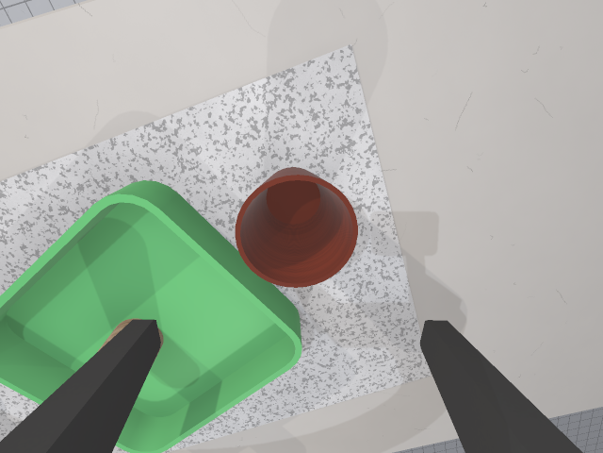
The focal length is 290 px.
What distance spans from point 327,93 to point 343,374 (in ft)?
0.92

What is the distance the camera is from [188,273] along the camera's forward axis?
25.9 centimetres

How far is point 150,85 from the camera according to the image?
0.672 feet

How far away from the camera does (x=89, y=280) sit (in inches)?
10.09

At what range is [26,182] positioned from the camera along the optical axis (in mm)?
225

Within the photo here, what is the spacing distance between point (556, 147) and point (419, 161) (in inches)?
4.43

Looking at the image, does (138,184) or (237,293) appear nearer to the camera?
(138,184)

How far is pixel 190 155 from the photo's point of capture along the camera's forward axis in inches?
8.80

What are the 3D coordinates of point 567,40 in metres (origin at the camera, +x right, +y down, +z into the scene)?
(0.190, -0.133, 0.208)

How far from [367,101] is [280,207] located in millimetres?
104

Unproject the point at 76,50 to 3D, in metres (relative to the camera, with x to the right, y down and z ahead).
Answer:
(-0.150, -0.117, 0.195)

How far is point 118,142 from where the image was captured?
0.713ft

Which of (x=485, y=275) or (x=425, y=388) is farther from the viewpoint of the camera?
(x=425, y=388)

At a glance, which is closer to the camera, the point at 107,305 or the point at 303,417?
the point at 107,305

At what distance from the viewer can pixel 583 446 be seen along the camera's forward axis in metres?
1.44

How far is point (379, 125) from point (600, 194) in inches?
8.32

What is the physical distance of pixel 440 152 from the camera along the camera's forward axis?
0.768ft
